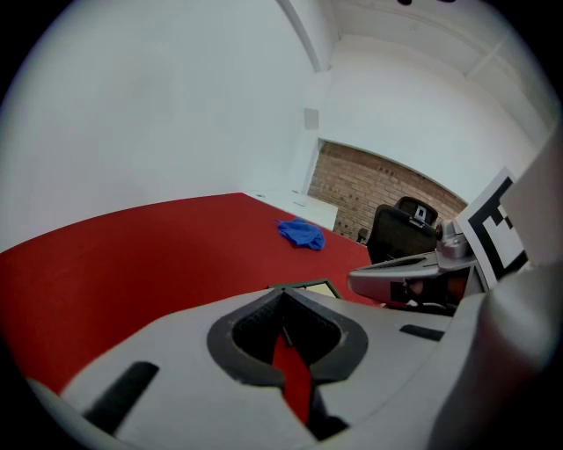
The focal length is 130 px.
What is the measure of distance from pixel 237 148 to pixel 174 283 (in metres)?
0.71

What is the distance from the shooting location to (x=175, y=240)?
0.28 metres

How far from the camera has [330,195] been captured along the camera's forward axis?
1.53 meters

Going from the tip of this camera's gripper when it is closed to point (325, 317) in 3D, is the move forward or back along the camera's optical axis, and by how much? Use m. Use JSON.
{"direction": "back", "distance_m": 0.050}

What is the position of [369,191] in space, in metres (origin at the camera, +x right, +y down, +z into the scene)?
(1.004, -0.381, 1.326)

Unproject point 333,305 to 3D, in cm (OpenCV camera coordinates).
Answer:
(3.2, 5.0, 7.2)

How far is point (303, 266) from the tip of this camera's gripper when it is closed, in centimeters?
24.2

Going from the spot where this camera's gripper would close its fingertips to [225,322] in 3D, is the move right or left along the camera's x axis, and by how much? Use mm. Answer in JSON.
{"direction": "left", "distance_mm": 36}

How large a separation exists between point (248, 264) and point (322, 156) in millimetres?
1585

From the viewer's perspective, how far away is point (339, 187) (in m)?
1.46

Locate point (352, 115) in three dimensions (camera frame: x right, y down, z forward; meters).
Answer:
(0.746, -1.153, 1.069)

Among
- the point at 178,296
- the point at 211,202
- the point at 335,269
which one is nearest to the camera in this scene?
the point at 178,296

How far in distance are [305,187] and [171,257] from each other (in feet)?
4.88

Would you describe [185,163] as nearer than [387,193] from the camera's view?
Yes

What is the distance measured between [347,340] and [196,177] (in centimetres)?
69.1

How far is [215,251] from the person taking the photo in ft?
0.98

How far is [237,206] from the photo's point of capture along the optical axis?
0.60m

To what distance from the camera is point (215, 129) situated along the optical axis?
49.5cm

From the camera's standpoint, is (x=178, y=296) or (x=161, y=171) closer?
(x=178, y=296)

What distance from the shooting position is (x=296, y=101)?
900 millimetres

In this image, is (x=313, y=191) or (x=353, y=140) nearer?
(x=353, y=140)

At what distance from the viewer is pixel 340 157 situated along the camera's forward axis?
4.497 feet

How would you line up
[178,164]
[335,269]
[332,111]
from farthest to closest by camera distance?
[332,111] > [178,164] > [335,269]

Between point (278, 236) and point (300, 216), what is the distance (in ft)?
0.98

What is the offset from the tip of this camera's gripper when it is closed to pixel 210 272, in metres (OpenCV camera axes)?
(-0.149, 0.043, 0.129)

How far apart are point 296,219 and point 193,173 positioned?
1.623 feet

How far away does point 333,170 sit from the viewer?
56.81 inches
